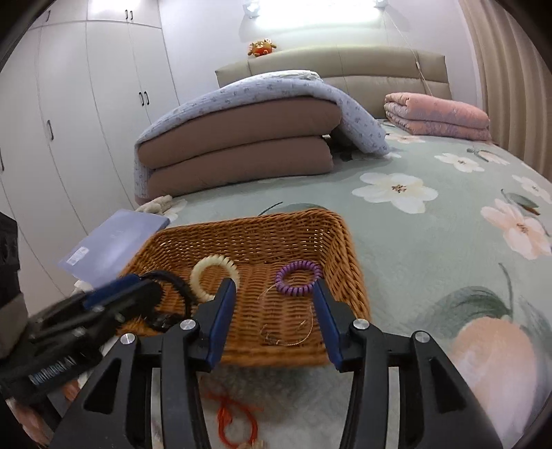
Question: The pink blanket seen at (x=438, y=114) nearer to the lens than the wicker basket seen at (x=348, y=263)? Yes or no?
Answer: no

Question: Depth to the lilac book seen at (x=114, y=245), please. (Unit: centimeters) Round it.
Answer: 36 centimeters

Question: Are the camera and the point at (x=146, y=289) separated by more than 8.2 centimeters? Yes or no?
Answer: yes

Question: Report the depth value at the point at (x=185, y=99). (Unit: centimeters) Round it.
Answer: 159 centimeters

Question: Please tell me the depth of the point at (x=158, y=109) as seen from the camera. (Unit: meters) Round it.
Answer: 1.36 meters

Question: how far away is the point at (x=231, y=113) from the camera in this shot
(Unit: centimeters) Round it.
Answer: 50 centimeters

